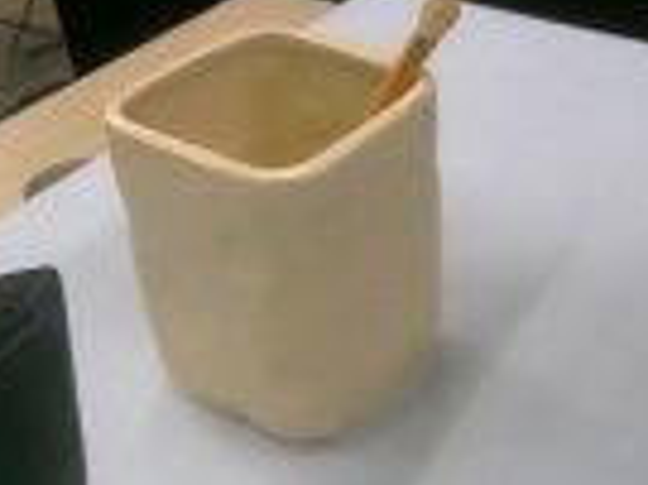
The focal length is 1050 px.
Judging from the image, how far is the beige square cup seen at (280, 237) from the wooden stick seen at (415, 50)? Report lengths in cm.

Close to 7.4 cm.

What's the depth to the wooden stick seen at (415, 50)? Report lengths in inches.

12.7 in or so.

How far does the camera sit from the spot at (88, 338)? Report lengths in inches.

Roughly 16.2 in from the viewpoint.

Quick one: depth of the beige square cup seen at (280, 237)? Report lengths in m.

About 0.300 m.

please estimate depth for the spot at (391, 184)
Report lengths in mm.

About 317 mm.

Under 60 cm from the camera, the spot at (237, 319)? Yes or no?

Yes

